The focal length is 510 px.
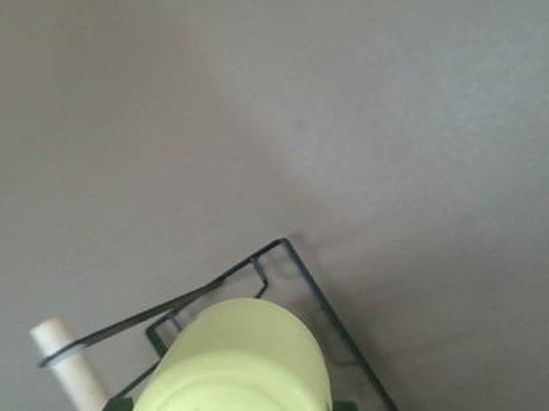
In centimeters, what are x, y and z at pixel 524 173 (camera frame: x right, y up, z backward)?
(15.5, 2.0, -31.6)

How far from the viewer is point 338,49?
0.348m

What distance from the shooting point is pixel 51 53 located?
411 mm

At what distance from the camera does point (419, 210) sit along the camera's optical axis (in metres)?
0.335

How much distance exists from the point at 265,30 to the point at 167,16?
0.078 metres

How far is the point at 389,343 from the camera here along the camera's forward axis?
1.121 feet

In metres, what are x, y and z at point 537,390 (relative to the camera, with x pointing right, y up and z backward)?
(0.168, -0.118, -0.315)

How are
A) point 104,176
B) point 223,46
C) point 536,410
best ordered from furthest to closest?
point 104,176
point 223,46
point 536,410

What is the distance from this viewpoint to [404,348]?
0.339 metres

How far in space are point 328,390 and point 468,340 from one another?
204 mm

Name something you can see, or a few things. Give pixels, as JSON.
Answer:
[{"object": "rack wire", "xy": [351, 357]}]

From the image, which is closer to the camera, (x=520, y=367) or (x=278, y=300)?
(x=520, y=367)

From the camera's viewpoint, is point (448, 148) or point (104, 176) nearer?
point (448, 148)

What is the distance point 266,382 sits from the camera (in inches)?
5.18

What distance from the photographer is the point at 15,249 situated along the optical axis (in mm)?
427

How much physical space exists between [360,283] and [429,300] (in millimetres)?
46

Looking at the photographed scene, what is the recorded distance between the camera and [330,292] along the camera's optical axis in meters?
0.353

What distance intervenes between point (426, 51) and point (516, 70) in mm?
56
